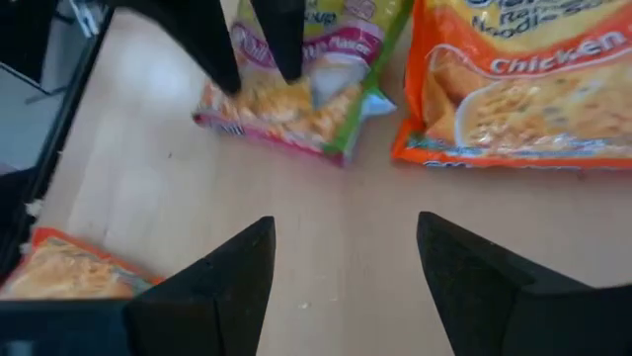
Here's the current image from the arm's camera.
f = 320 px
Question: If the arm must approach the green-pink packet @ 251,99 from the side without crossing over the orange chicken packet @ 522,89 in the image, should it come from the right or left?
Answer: left

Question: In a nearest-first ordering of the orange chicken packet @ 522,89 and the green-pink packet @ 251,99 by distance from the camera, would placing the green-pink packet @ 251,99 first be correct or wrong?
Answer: wrong

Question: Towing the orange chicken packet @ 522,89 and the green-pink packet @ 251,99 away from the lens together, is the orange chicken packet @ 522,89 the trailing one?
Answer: yes

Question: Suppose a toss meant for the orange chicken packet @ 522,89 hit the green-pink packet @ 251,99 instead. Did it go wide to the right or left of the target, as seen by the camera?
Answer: left

